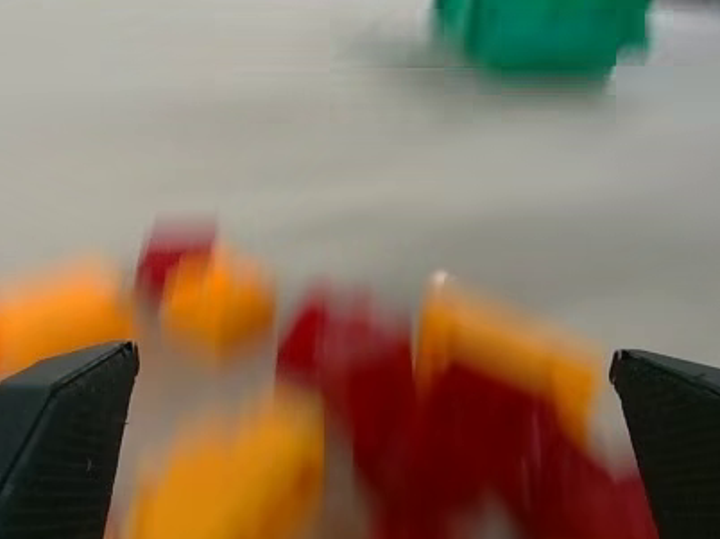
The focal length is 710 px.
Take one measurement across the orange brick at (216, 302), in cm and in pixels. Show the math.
Actual span ≈ 4.0 cm
Opposite edges: (169, 279), (268, 329)
Span in pixels = √((268 - 169)² + (329 - 279)²) = 111 px
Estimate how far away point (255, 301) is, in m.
0.240
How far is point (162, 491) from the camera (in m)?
0.157
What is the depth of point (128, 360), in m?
0.100
